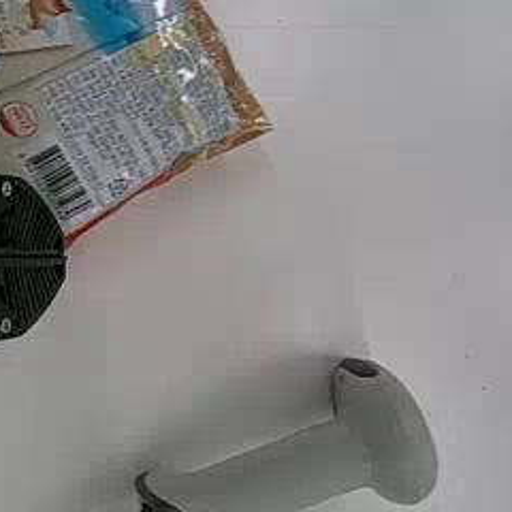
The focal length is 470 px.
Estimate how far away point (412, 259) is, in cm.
33.7
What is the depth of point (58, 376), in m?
0.23
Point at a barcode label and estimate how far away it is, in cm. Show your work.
Pixel: (52, 171)
Edges: (39, 152), (78, 213)
Apparent size = √((78 − 39)² + (213 − 152)²) = 72 px
Physical size ≈ 3.1 cm
Distance = focal length × physical size ÷ apparent size = 470 × 3.1 ÷ 72 = 20.2 cm
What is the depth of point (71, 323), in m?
0.23
